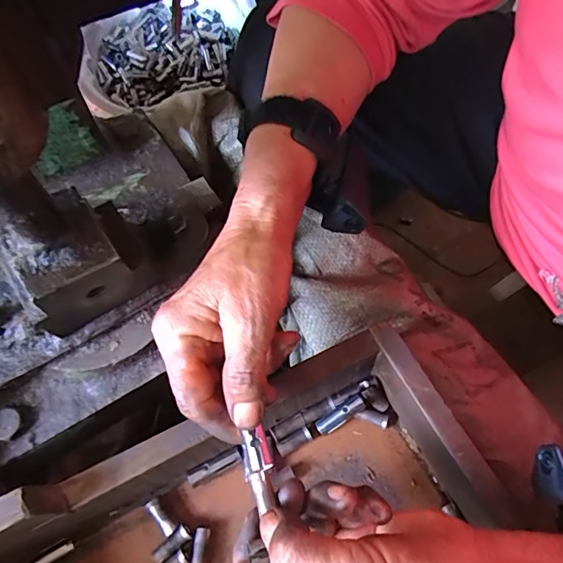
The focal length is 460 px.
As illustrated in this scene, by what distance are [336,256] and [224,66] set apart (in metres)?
0.682

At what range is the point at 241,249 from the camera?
0.802 ft

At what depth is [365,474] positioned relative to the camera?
0.319 m

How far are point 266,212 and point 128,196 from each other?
0.165m

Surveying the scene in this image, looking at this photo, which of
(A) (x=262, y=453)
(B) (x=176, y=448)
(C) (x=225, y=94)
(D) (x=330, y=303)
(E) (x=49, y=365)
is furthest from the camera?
(C) (x=225, y=94)

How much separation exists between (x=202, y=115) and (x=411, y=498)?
0.357m

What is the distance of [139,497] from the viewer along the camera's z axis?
312mm

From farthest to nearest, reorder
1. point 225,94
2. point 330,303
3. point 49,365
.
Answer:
point 225,94
point 330,303
point 49,365

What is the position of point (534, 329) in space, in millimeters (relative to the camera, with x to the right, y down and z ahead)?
(376, 71, 667)

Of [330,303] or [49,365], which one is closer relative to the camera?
[49,365]

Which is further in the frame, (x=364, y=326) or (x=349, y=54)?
(x=364, y=326)

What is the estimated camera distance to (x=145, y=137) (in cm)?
39.8

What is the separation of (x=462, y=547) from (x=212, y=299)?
164mm

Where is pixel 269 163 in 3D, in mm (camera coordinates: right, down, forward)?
(-6, -68, 269)

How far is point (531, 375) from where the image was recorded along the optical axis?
66.0 centimetres

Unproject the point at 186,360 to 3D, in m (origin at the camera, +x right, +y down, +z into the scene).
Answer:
(-0.048, 0.041, 0.241)

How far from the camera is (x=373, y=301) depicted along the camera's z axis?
0.350 meters

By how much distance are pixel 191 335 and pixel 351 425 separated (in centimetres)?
15.4

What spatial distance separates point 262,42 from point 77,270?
26.7cm

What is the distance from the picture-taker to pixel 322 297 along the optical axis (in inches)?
14.02

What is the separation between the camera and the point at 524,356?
666 mm

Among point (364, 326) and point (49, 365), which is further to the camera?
point (364, 326)

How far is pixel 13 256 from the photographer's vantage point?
0.262 metres
